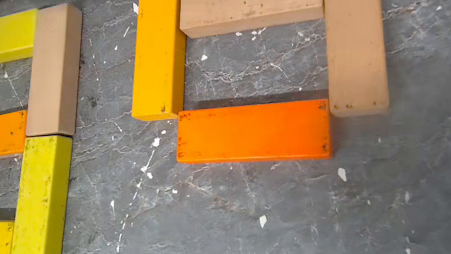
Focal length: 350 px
**What gripper opening do I need for the orange bar @ (283, 130)? I need it in millimetres. Roughly is fine.**
Approx. 29 mm

**What would the orange bar @ (283, 130) measure tip to tip? I need it in millimetres. Roughly is fine.**
Approx. 89 mm

**Taking depth into account, what's the distance between the orange bar @ (283, 130) and the yellow block @ (159, 72)? I need it in millimetres. Roughly is fine.**
Approx. 88 mm

